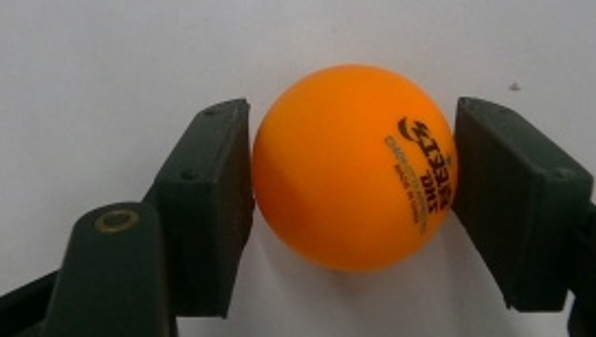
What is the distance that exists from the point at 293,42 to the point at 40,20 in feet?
0.230

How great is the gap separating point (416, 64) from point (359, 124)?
50 millimetres

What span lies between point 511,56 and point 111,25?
106 mm

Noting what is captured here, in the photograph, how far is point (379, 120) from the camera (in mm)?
79

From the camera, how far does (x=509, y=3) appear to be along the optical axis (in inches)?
4.76

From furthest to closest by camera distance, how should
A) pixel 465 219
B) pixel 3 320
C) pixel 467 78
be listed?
1. pixel 467 78
2. pixel 465 219
3. pixel 3 320

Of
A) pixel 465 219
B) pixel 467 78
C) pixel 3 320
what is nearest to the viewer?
pixel 3 320

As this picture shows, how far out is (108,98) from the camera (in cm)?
12.5

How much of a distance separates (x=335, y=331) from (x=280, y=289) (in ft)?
0.051

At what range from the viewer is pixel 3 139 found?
126 mm

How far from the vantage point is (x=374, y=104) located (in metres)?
0.080

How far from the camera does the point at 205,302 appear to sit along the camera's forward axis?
78 millimetres

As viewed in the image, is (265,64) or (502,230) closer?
(502,230)

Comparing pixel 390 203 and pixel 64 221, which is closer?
pixel 390 203

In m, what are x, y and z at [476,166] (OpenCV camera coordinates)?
(0.033, 0.000, 0.088)

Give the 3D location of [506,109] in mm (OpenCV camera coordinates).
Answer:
(41, -12, 91)

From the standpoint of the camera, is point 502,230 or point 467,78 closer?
point 502,230

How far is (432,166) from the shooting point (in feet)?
0.260

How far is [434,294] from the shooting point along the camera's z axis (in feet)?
0.358

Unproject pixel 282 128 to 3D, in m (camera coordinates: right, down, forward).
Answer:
(-0.003, -0.007, 0.082)

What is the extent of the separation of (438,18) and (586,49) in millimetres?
38

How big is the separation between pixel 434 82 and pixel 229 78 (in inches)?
2.06

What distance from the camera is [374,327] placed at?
109 mm
